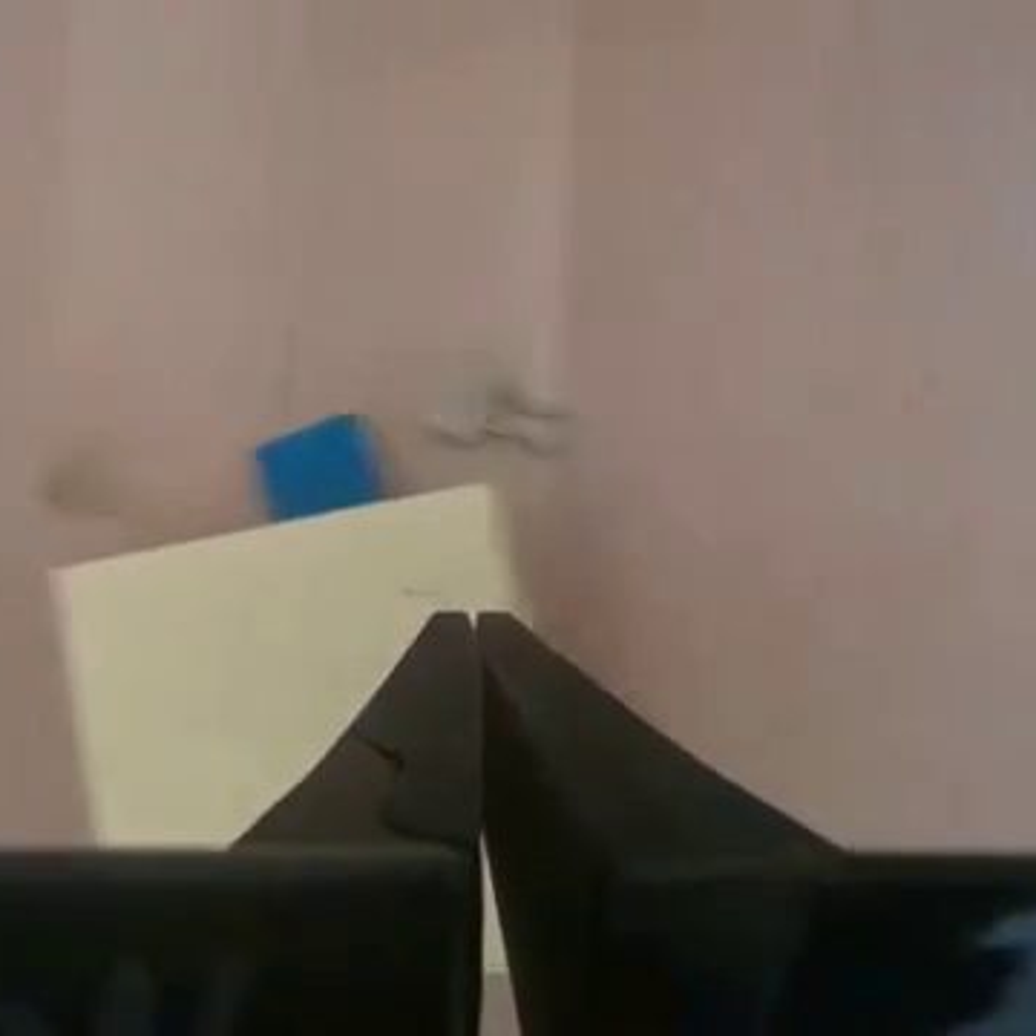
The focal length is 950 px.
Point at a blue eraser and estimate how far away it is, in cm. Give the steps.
Pixel: (320, 473)
Edge pixels: (260, 482), (372, 454)
Size in the image = sqrt((372 - 260)^2 + (482 - 454)^2) = 115 px
True size ≈ 2.1 cm
Distance from the camera = focal length * true size / size in the image = 950 * 2.1 / 115 = 17.3 cm
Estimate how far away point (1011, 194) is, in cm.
16.1
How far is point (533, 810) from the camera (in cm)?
7.9
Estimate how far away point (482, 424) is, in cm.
16.8
